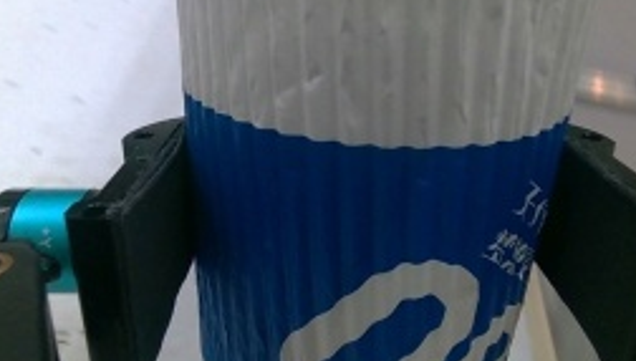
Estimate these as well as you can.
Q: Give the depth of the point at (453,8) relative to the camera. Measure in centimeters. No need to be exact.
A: 6 cm.
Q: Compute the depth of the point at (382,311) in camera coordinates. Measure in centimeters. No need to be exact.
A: 8 cm.
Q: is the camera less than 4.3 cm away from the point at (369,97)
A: No.
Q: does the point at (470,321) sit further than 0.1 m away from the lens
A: No.
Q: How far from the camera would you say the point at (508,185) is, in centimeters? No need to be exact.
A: 7 cm.
